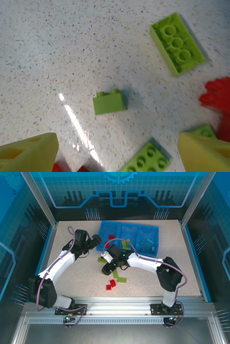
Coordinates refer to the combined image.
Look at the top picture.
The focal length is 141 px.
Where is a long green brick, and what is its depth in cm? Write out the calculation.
Position in the image: (177, 43)
Edges: (162, 19), (190, 69)
Span in the image = √((190 − 162)² + (69 − 19)²) = 57 px
Actual span ≈ 6.4 cm
Depth = focal length × actual span / span in the image = 141 × 6.4 / 57 = 15.8 cm
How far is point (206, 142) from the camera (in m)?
0.07
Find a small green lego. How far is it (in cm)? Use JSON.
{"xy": [109, 101], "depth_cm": 14.9}
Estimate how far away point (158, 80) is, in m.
0.17
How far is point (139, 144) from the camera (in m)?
0.17
